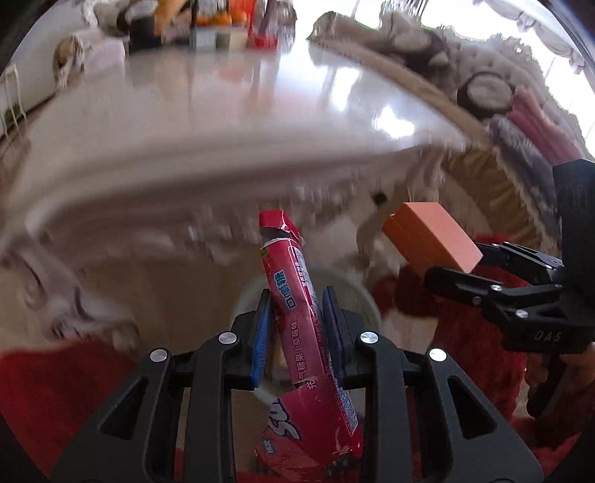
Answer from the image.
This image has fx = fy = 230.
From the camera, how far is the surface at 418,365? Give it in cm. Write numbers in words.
six centimetres
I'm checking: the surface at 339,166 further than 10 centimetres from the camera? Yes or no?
yes
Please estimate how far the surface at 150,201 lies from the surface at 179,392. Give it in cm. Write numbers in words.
fifteen centimetres
